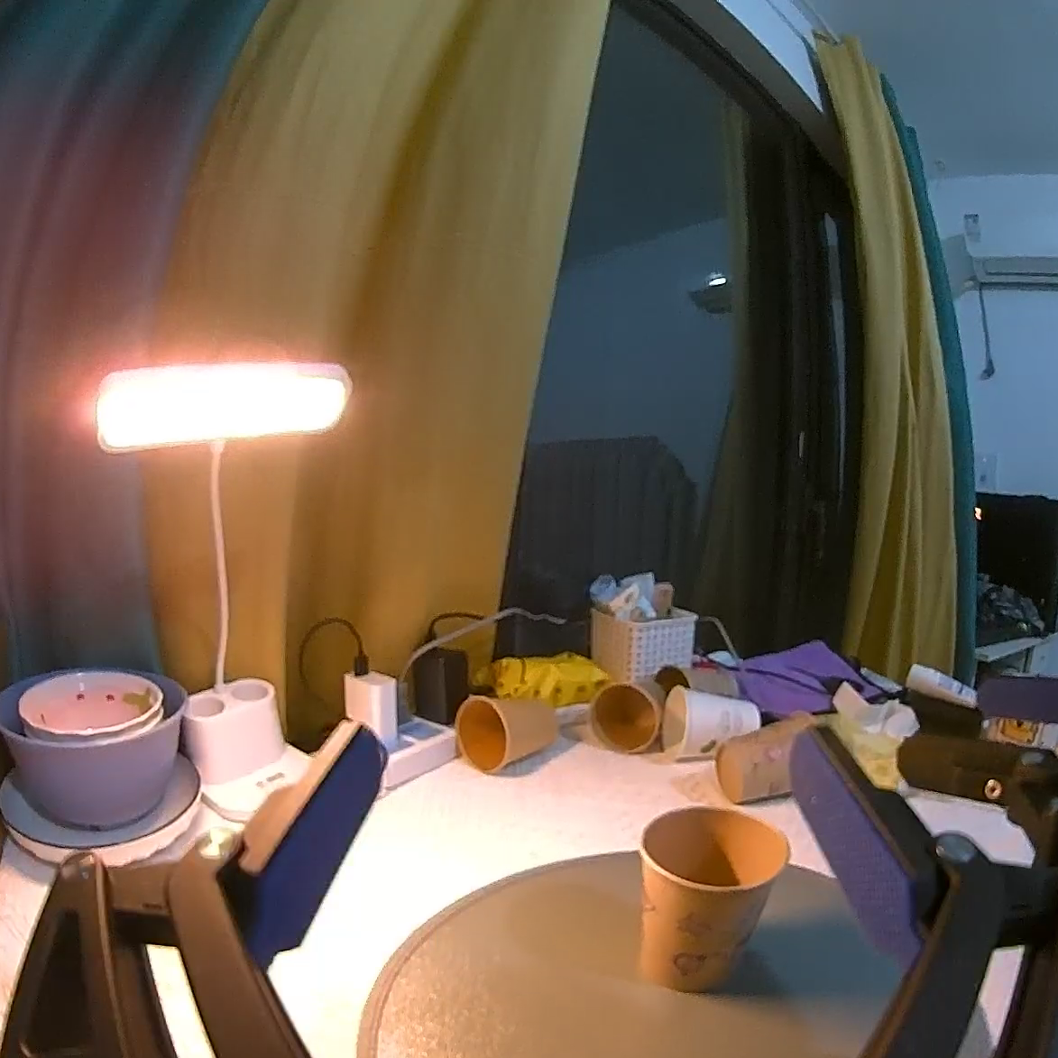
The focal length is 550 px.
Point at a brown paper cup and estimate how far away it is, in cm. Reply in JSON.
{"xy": [712, 865], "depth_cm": 26.6}
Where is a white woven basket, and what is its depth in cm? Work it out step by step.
Position in the image: (627, 648)
Endpoints: (591, 646), (693, 644)
Apparent size = sqrt((693 - 591)^2 + (646 - 644)^2) = 102 px
True size ≈ 12.2 cm
Depth = focal length * true size / apparent size = 550 * 12.2 / 102 = 65.8 cm
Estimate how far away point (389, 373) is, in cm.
44.4
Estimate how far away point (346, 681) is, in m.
0.447
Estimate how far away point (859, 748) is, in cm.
44.6
